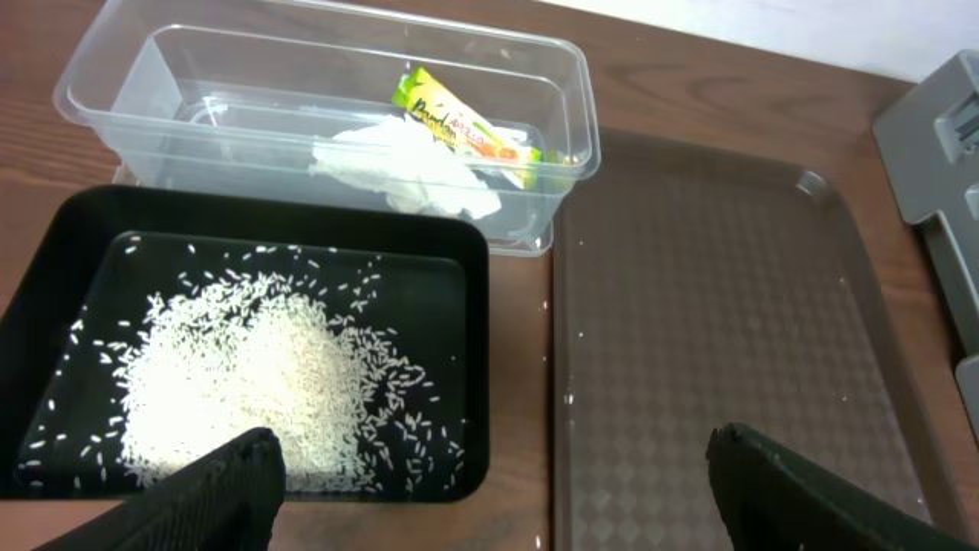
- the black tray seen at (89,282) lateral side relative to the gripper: left
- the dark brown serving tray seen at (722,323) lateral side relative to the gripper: right
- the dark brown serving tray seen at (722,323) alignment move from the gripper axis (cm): right 18.6 / down 13.9
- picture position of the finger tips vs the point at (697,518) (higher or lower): higher
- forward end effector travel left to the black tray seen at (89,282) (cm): 21.5
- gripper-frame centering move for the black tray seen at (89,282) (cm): left 26.4 / down 7.3
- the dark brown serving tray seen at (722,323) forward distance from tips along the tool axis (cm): 27.4
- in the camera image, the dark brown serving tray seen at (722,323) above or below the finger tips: above
